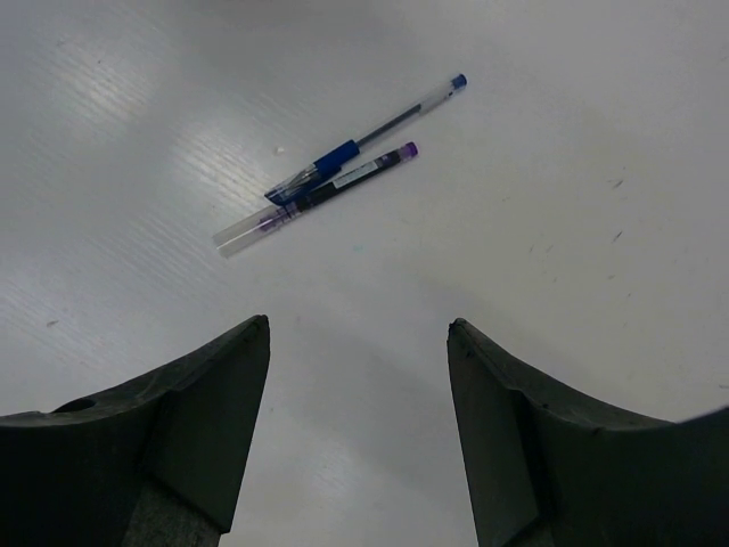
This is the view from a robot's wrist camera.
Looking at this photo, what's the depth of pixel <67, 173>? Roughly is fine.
27 centimeters
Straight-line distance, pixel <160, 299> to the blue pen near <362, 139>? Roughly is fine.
16 centimeters
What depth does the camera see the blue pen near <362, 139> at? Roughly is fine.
28 centimeters
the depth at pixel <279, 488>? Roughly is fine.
30 centimeters
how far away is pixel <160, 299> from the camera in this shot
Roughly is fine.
28 centimeters
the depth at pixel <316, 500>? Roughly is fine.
30 centimeters
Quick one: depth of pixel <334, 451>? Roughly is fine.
30 centimeters
